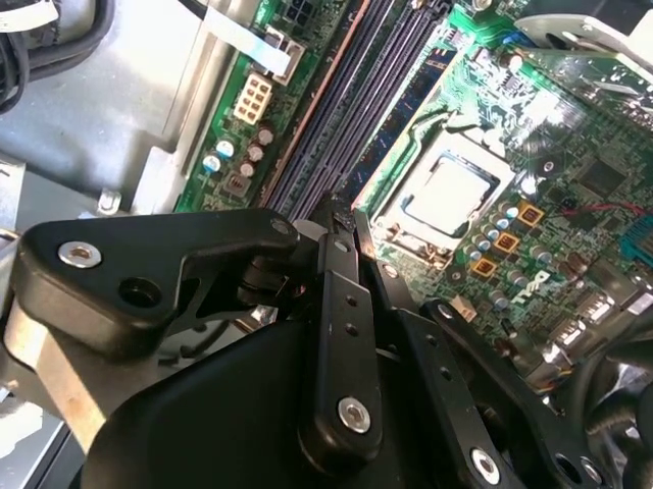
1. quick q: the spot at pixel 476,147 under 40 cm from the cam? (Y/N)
Y
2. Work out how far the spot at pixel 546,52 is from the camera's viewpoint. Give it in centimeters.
14.5 cm
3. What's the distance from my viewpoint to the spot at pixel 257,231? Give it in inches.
4.1 in
